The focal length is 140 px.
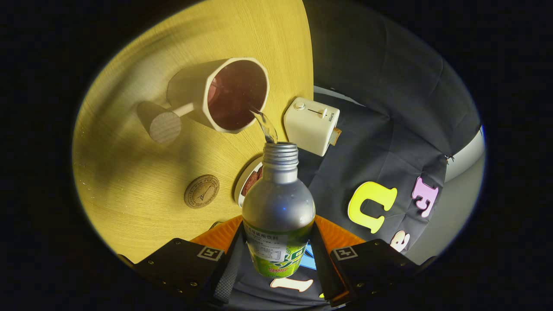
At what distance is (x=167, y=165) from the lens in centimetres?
16.6

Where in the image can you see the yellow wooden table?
(129, 164)

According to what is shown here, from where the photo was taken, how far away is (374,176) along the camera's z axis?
0.652 meters

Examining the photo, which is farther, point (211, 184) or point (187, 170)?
point (211, 184)

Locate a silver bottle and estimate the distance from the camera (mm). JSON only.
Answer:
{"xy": [278, 202], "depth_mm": 95}

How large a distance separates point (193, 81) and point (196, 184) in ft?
0.717

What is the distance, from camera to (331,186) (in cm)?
66.9

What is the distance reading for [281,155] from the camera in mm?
98

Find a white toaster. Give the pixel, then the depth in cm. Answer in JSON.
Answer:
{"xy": [312, 125], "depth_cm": 39.9}

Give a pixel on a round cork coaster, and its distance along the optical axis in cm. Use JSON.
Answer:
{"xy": [201, 191], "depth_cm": 25.4}

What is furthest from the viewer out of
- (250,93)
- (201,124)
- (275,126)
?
(275,126)

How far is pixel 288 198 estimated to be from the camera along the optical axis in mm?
97

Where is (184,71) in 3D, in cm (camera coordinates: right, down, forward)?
(-10.2, -11.0, 9.4)

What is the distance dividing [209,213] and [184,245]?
0.908 ft

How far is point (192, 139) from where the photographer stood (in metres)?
0.195

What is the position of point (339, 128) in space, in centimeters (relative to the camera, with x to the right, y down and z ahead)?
(34.9, -22.1, 75.1)

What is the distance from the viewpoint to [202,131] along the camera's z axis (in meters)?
0.209

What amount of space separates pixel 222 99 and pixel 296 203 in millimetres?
157

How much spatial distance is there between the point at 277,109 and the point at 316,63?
0.569 m

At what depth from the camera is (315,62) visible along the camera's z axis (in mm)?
615

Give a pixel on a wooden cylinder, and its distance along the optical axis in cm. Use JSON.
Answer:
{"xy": [162, 125], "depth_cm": 6.0}

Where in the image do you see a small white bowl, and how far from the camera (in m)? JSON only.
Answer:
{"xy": [245, 176], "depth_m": 0.359}

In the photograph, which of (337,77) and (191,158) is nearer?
(191,158)
